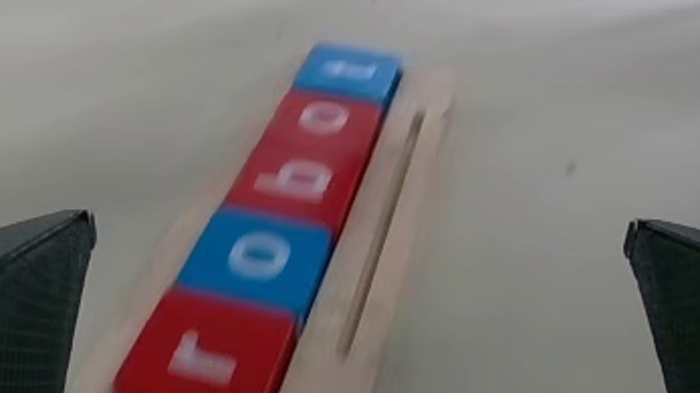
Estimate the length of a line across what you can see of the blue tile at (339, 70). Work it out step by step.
Real span ≈ 3.4 cm
Endpoints: (303, 63), (397, 82)
Span in the image = √((397 − 303)² + (82 − 63)²) = 96 px
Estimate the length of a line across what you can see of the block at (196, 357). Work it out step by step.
Real span ≈ 3.4 cm
Endpoints: (135, 341), (281, 380)
Span in the image = √((281 − 135)² + (380 − 341)²) = 151 px
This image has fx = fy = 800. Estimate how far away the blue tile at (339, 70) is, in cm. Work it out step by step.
Distance from the camera = focal length × real span / span in the image = 800 × 3.4 / 96 = 28.3 cm
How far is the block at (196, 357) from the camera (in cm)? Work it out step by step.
Distance from the camera = focal length × real span / span in the image = 800 × 3.4 / 151 = 18.0 cm
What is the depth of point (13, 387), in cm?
7.4
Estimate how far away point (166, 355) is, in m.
0.17
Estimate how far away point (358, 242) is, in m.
0.21
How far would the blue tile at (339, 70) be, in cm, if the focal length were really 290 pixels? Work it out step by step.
Distance from the camera = focal length × real span / span in the image = 290 × 3.4 / 96 = 10.3 cm
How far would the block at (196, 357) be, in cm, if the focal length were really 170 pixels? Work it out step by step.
Distance from the camera = focal length × real span / span in the image = 170 × 3.4 / 151 = 3.8 cm
